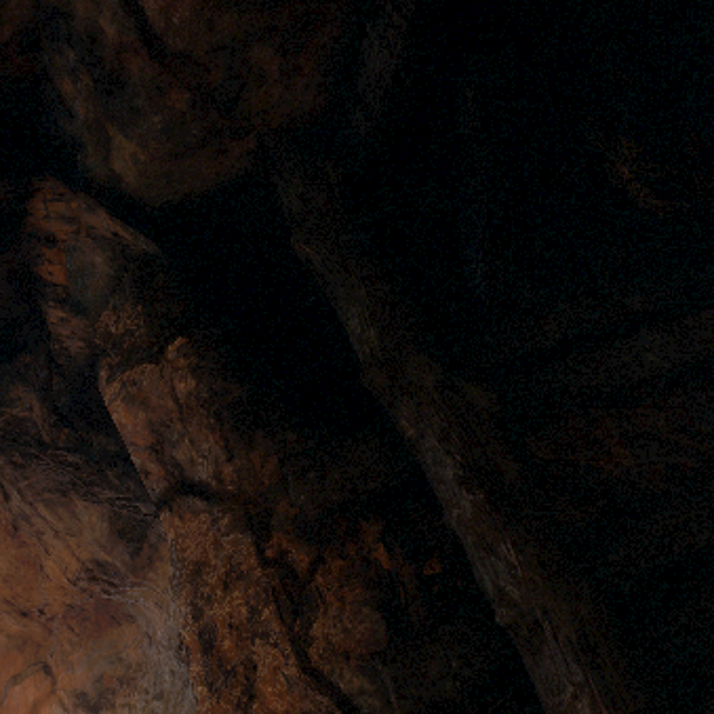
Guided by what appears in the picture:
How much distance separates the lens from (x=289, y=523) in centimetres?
281

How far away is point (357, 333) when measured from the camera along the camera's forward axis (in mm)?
2694

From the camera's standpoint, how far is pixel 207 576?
9.98ft

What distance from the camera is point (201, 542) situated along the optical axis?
313 cm

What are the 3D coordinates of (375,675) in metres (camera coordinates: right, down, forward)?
(0.06, 1.06, 2.48)

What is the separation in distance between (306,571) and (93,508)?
367cm

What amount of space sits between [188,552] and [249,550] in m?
0.52

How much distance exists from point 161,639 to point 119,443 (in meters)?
2.60

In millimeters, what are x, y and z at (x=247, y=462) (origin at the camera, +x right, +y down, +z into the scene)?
(-481, 438, 3007)

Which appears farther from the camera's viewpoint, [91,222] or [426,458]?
[91,222]

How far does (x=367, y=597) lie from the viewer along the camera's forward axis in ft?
8.56

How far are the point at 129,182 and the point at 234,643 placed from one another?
82.0 inches

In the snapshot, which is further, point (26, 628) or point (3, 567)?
point (26, 628)

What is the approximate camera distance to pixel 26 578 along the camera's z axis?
6.43 meters

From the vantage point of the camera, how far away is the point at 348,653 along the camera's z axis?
8.32 ft

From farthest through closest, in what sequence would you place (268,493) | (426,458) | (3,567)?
(3,567) → (268,493) → (426,458)

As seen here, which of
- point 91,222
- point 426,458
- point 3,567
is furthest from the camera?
point 3,567

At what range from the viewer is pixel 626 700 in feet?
6.67

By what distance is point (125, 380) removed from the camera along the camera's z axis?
3519mm

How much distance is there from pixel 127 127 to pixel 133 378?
4.16ft

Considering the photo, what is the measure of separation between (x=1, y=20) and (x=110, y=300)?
5.25 feet

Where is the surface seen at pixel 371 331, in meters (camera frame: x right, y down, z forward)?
(0.05, -0.11, 2.64)
